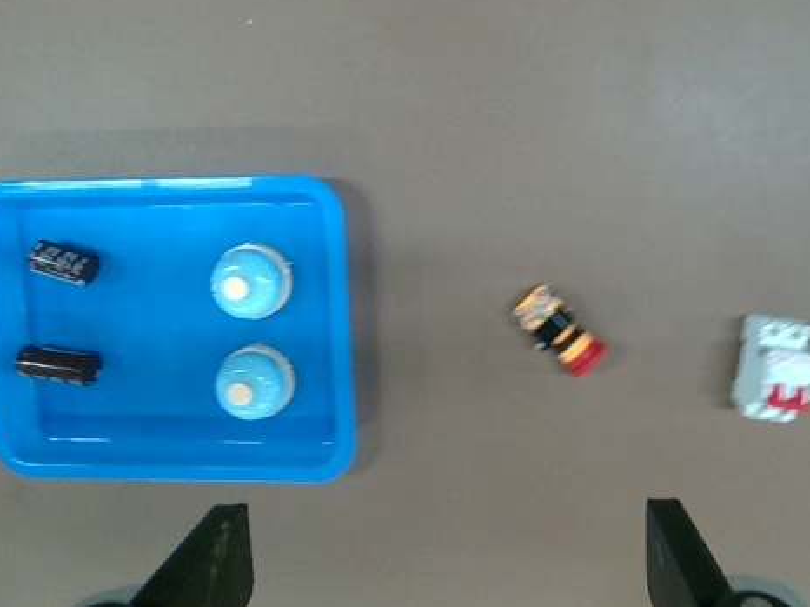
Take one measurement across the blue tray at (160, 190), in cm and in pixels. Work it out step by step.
Actual size ~ 26.5 cm
Edges: (156, 180), (163, 481)
Apparent size = sqrt((163 - 156)**2 + (481 - 180)**2) = 301 px
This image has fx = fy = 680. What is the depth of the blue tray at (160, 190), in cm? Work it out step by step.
Distance = focal length * actual size / apparent size = 680 * 26.5 / 301 = 59.9 cm
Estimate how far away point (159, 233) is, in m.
0.588
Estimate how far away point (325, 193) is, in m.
0.542
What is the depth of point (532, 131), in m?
0.554
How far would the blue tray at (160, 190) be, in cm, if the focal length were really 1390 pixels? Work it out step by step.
Distance = focal length * actual size / apparent size = 1390 * 26.5 / 301 = 122.4 cm
